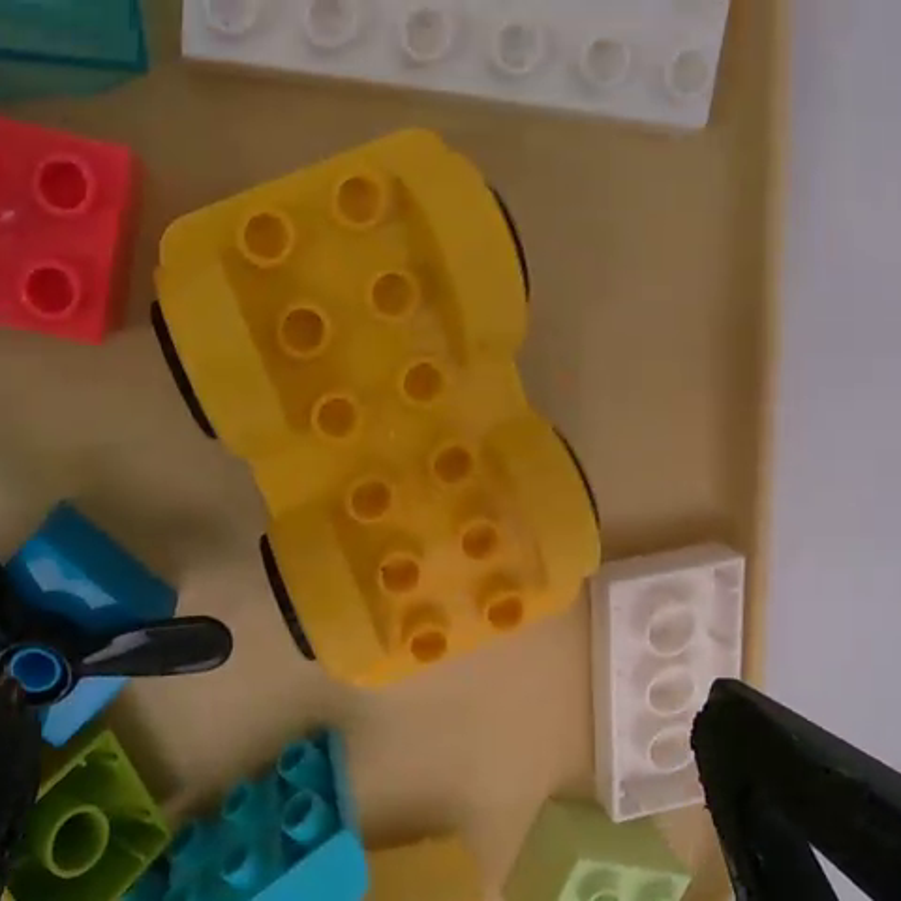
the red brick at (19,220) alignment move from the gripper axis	left by 2.1in; up by 2.2in
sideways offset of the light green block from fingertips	right by 2.2in
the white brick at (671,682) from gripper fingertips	4.1in
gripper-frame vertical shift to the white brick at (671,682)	down by 1.9in
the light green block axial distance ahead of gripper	1.7in
